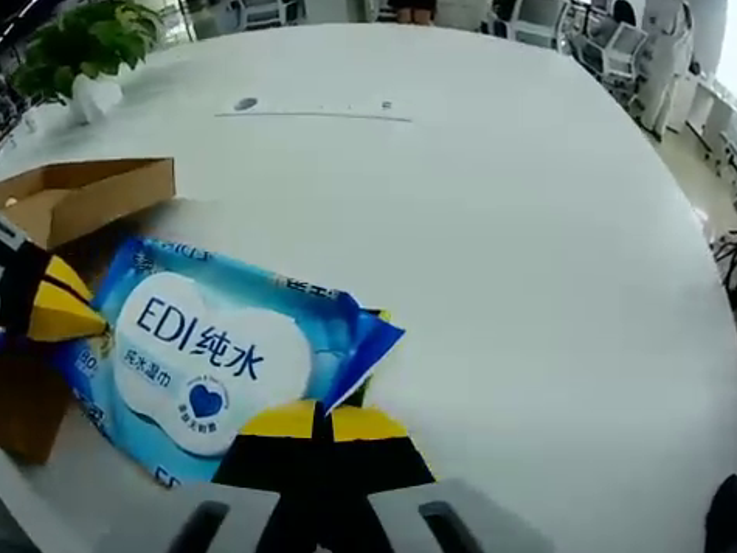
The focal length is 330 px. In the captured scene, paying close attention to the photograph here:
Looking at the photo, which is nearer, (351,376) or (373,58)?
(351,376)

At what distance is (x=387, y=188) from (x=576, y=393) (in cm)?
23.2

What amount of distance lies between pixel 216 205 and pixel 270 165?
0.075 metres

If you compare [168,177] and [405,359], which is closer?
[405,359]

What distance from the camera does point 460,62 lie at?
20.12 inches

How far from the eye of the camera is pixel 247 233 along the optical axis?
262 mm

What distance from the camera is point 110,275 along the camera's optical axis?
5.85 inches

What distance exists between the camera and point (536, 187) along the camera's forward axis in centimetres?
29.5

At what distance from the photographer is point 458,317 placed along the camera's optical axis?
0.216 m

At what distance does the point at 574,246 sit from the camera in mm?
252

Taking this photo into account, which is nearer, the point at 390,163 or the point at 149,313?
the point at 149,313

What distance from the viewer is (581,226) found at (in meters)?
0.266

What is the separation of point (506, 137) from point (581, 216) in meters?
0.139

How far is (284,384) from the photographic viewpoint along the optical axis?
0.120m

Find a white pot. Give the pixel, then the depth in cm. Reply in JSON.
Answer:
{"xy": [98, 98], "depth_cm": 46.0}

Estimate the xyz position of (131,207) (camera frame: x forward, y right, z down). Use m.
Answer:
(0.218, -0.198, -0.057)

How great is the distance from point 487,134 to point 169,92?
24.01 inches

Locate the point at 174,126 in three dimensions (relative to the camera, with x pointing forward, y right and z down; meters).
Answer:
(0.400, -0.293, -0.232)
